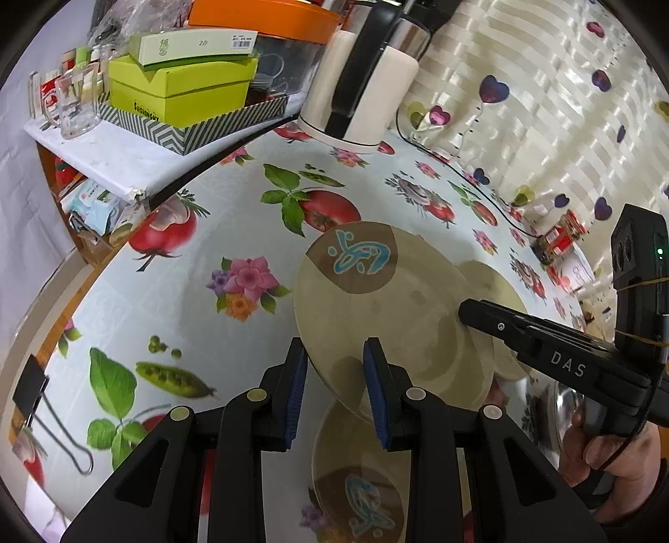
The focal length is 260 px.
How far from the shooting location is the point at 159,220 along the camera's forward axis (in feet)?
0.586

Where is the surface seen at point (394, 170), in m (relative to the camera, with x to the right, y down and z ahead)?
(0.097, -0.172, 0.368)

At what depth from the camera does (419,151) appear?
47.8 cm

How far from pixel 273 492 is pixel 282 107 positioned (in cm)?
48.5

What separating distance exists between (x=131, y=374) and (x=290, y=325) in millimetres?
117

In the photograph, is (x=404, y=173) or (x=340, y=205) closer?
(x=340, y=205)

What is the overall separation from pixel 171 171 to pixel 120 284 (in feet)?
0.481

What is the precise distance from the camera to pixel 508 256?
362 millimetres

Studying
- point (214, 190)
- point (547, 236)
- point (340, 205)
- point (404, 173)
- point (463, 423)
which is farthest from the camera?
point (547, 236)

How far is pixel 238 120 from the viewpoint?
0.281m

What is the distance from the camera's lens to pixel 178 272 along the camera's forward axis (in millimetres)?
166

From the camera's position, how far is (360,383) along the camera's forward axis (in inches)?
4.85

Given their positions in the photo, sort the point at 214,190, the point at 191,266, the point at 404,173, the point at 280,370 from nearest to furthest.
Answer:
the point at 280,370, the point at 191,266, the point at 214,190, the point at 404,173

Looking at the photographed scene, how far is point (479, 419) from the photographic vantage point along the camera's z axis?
0.064 m

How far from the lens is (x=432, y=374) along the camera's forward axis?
15.3cm

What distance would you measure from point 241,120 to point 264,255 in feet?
0.755

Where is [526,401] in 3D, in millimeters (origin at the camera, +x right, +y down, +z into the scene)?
(221, 138, 206)

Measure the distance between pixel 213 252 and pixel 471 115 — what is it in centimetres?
52.5

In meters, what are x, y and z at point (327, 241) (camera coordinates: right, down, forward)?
(-0.003, -0.024, 0.156)

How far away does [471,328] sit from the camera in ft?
0.570

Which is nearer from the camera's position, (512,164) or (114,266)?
(114,266)

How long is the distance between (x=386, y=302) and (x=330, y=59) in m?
0.328

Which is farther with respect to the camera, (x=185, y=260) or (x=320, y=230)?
(x=320, y=230)
